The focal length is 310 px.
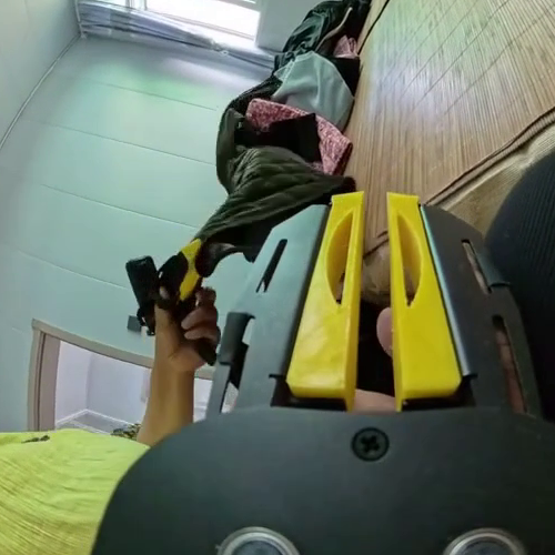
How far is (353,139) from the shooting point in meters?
0.690

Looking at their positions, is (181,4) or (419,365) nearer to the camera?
(419,365)

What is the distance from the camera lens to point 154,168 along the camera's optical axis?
2.504m

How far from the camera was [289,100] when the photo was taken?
945mm

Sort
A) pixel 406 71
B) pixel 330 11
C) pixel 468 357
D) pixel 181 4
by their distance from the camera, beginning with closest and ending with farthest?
pixel 468 357
pixel 406 71
pixel 330 11
pixel 181 4

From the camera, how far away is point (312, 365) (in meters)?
0.071

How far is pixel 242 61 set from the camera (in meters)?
2.630

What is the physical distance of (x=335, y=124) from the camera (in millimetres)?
808

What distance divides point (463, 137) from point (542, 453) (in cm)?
31.4

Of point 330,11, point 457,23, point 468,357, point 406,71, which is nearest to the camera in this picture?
point 468,357

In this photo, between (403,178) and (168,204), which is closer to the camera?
(403,178)

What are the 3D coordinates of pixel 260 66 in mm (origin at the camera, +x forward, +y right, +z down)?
(2619, -295, -2013)

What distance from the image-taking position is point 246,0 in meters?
2.105

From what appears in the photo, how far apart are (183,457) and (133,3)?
3796 mm

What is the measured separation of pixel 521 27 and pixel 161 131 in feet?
9.527

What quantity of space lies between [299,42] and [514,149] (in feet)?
3.819

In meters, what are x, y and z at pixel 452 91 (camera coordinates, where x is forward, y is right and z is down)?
(0.280, 0.200, -0.221)

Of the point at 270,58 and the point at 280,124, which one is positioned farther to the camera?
the point at 270,58

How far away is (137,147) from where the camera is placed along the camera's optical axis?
8.206 ft

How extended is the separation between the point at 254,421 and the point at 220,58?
3.418m

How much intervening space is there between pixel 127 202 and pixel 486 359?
2.767m

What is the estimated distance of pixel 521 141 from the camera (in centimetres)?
17.4

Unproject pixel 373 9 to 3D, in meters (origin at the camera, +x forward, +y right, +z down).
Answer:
(0.747, 0.262, -0.893)
